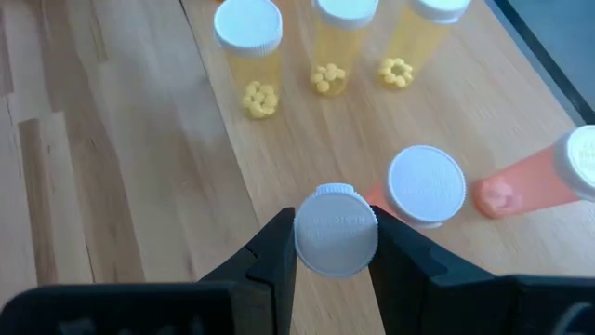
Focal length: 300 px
Is the pink bottle at pixel (336, 231) less than 20 cm away from where the picture was taken? Write 1 for yes and 0 for no. Answer: 1
Tell me which of point (205, 201) and point (575, 94) sits nearer to the lens. Answer: Point (205, 201)
So how far away from us is point (79, 84) in this picture? Answer: Roughly 33.2 cm
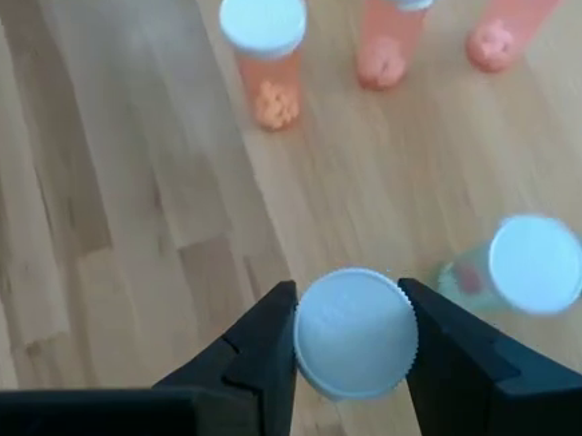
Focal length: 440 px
Is the white-capped bottle at pixel (356, 333) less than 5 cm away from where the picture was taken? Write 1 for yes and 0 for no. Answer: 0
Tell me which of point (278, 175) and point (166, 141) sits nearer to the lens. Answer: Point (278, 175)
So how far away from us is point (220, 51) in this picture? Answer: Roughly 20.2 cm
